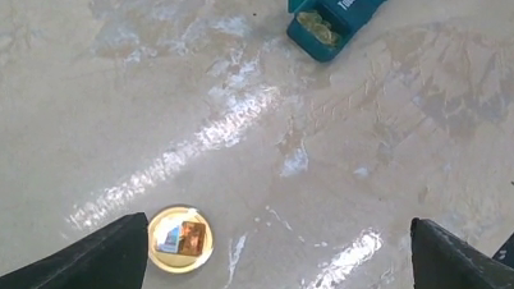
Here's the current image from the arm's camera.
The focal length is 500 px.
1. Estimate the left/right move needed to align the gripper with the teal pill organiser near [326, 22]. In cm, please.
I'd say 2.5 centimeters to the right.
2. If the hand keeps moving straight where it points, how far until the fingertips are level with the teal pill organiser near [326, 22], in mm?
Estimated 215 millimeters.
